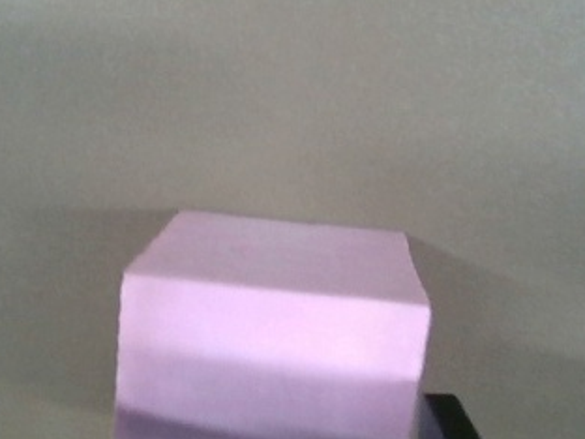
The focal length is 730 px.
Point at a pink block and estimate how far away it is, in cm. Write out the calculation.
Position in the image: (272, 344)
Edges: (118, 369), (415, 402)
Size in pixels = √((415 - 118)² + (402 - 369)²) = 299 px
Actual size ≈ 5.9 cm
Depth = focal length × actual size / size in pixels = 730 × 5.9 / 299 = 14.4 cm
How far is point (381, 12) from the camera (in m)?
0.193
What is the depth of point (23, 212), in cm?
21.2
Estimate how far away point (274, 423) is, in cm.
14.4
